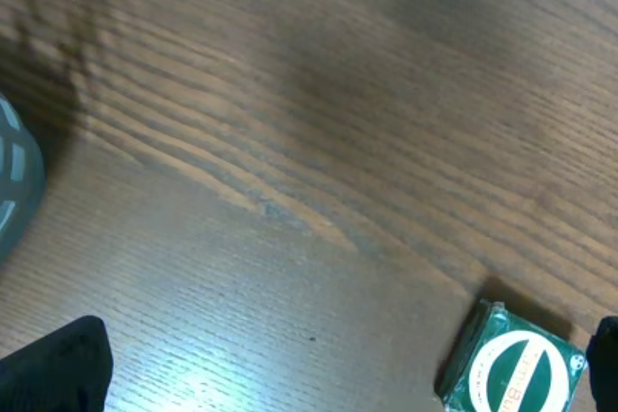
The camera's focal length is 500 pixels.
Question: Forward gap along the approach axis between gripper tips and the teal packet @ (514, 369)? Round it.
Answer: 12 cm

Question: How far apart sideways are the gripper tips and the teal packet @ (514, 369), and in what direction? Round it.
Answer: 9 cm right

